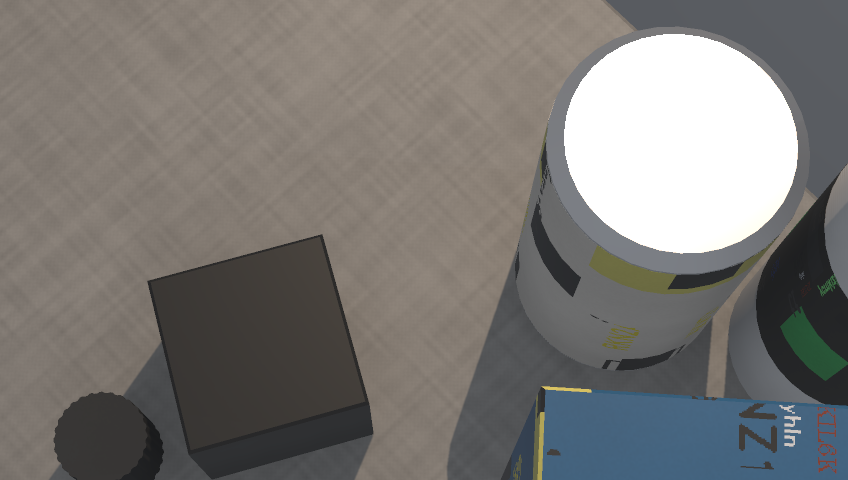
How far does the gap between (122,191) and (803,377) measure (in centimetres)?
22.6

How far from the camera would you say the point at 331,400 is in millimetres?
415

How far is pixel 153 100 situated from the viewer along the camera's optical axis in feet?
1.63

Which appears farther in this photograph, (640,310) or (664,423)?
(640,310)

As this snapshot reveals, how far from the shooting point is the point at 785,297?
40.3cm

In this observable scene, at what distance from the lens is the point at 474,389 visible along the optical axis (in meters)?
0.47

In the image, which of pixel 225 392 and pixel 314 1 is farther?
pixel 314 1

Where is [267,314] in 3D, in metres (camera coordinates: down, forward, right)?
(0.021, 0.422, -0.045)

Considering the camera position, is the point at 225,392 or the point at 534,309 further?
the point at 534,309

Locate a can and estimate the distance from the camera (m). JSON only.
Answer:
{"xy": [656, 194], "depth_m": 0.360}

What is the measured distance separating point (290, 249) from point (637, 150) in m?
0.12

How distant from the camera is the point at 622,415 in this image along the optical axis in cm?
29.4

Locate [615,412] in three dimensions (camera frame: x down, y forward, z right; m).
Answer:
(0.034, 0.294, 0.038)

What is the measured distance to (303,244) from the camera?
16.85 inches

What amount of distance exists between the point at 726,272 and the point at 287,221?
0.17 meters

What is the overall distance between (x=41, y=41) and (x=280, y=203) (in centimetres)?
10.2

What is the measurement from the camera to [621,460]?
0.954ft

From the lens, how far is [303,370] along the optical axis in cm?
41.7
